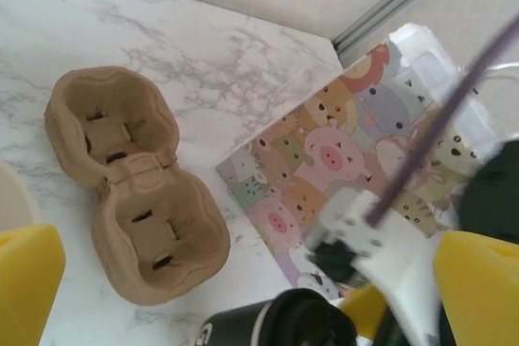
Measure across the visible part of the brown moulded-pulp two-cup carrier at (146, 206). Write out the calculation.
True size: about 21.4 cm
Opposite edges: (84, 69), (186, 292)
Apparent size = sqrt((186 - 84)^2 + (292 - 69)^2) = 245 px
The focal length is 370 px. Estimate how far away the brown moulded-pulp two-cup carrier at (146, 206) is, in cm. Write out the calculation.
Depth = focal length * true size / apparent size = 370 * 21.4 / 245 = 32.3 cm
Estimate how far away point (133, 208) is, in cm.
33.2
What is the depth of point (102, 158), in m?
0.350
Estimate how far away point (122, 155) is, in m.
0.363
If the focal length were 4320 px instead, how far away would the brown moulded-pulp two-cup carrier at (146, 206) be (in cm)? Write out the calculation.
Depth = focal length * true size / apparent size = 4320 * 21.4 / 245 = 377.3 cm
